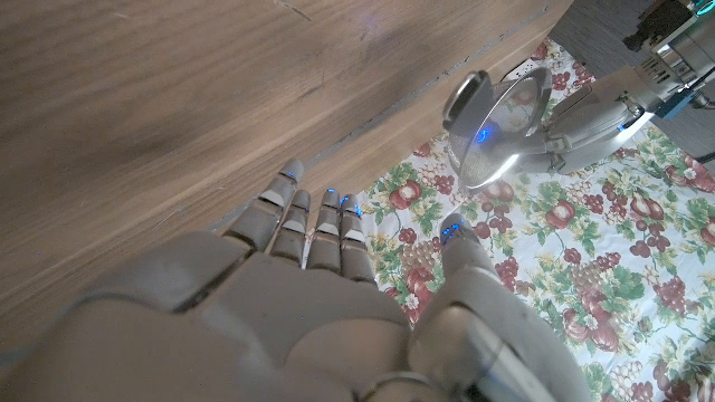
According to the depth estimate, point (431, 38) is 35 centimeters from the camera.
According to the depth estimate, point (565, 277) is 61 centimeters from the camera.
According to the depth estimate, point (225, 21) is 17 centimeters from the camera.
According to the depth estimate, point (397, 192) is 66 centimeters from the camera.
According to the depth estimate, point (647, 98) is 26 centimeters from the camera.
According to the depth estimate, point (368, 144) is 46 centimeters from the camera.
